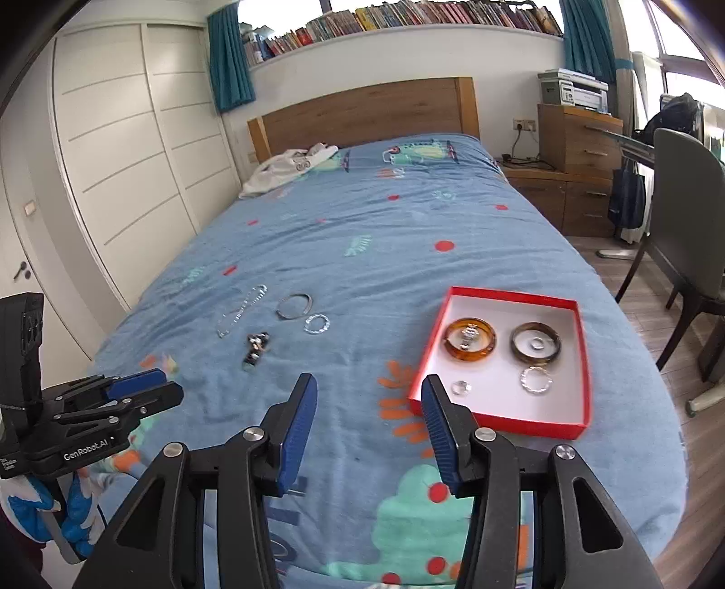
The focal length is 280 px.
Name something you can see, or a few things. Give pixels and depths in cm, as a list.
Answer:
- blue patterned bedspread [362, 236]: 69.0 cm

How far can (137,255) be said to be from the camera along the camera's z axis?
3.491ft

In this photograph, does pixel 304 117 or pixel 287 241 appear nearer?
pixel 287 241

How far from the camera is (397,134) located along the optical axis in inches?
60.77

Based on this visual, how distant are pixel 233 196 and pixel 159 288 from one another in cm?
141.7

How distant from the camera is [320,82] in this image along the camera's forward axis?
4.566 ft

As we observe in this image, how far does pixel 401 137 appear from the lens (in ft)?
4.592

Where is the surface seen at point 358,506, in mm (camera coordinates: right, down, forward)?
(-11, 204, 237)

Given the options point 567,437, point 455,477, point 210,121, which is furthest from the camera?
point 210,121

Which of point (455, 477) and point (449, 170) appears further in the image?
point (449, 170)

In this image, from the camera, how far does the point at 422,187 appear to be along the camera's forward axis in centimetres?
93.0

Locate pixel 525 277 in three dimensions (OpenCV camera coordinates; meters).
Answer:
(0.283, -0.057, 0.446)

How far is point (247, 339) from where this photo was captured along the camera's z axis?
0.464 meters

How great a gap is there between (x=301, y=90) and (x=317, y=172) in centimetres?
78.3

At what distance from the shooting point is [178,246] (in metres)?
1.361

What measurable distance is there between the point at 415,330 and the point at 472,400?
0.141 m

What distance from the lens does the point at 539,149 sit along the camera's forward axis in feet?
4.734

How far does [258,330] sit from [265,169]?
1441 mm
